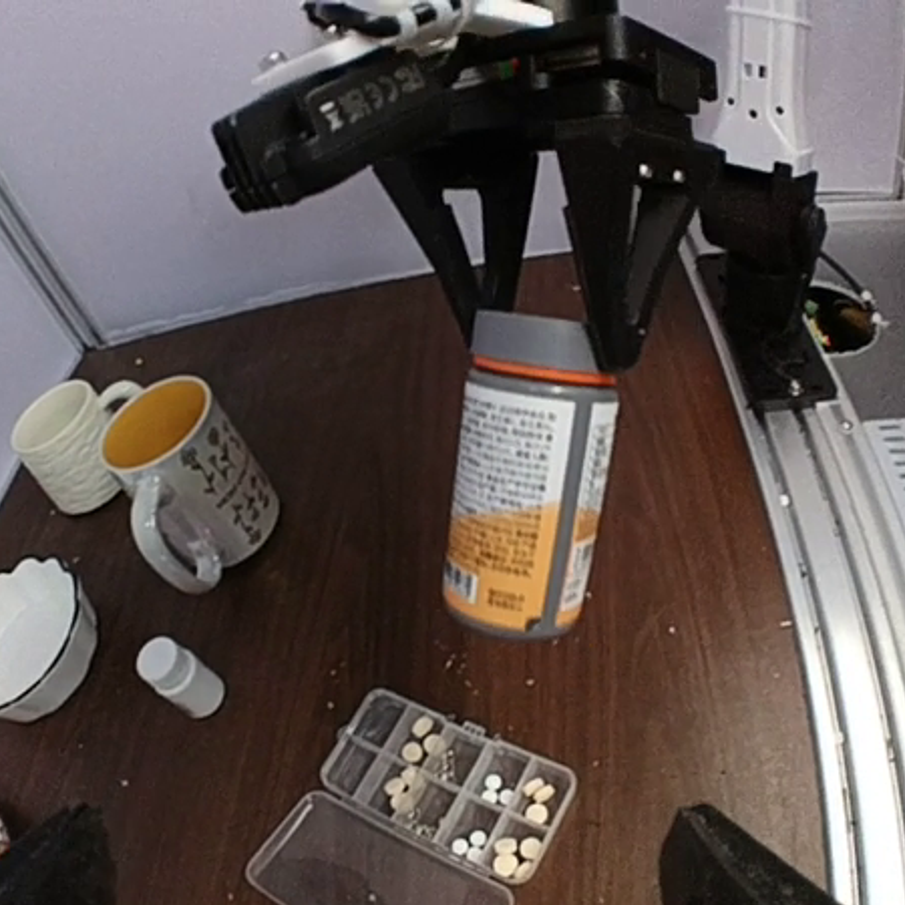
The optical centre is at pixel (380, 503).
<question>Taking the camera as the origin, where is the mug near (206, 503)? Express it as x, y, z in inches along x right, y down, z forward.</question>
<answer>(-4.5, 0.0, 17.1)</answer>
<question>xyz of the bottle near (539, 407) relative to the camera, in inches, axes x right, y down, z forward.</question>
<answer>(1.8, -1.1, 7.7)</answer>
